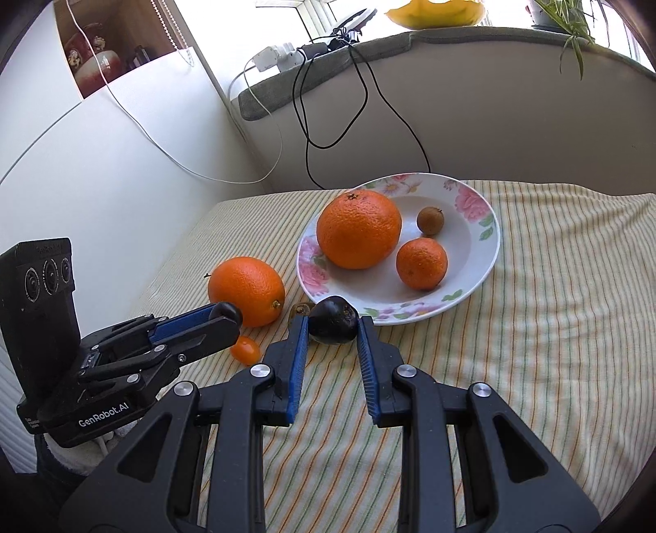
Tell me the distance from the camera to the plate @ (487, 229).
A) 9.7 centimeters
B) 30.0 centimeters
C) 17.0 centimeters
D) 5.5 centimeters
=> C)
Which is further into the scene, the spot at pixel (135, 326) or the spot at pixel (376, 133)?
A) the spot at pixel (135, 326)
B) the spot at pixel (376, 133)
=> B)
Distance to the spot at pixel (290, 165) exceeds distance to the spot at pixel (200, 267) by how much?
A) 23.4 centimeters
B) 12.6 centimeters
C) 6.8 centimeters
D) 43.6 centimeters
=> A)
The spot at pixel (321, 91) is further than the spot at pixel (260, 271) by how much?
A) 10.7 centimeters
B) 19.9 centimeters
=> B)
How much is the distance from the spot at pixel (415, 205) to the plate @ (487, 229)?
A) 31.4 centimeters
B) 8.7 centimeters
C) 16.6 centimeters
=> B)
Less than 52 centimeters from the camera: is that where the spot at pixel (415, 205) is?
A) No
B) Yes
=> B)
